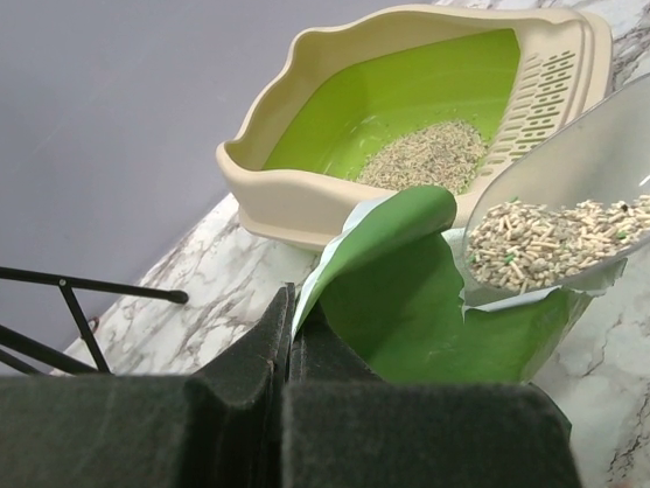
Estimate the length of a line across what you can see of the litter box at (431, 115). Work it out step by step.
Physical size ~ 34.7 cm
Edges: (217, 151), (607, 87)
Apparent size = sqrt((607 - 217)**2 + (151 - 87)**2) = 395 px
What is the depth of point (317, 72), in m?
0.581
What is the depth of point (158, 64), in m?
0.623
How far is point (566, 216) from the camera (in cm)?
18.5
